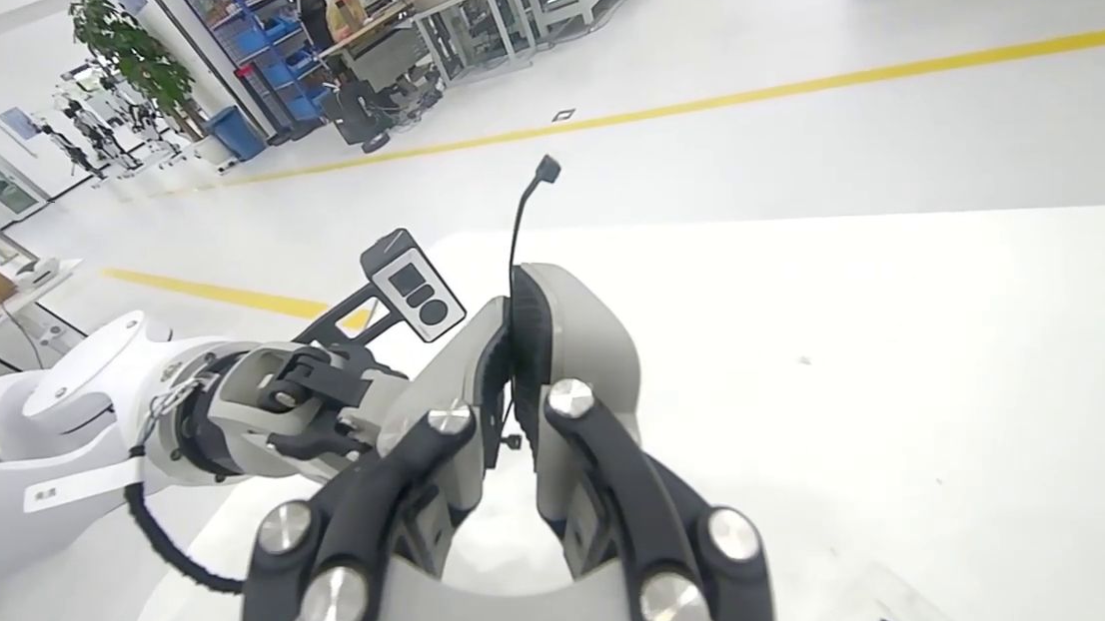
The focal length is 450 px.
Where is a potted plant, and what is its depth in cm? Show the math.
Position in the image: (104, 28)
Endpoints: (127, 81), (161, 43)
Span in pixels = sqrt((161 - 127)**2 + (81 - 43)**2) = 51 px
Real span ~ 52.1 cm
Distance = focal length * real span / span in pixels = 450 * 52.1 / 51 = 459.7 cm
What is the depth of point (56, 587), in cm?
154.3
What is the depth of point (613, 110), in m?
2.435
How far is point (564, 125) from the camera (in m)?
2.552
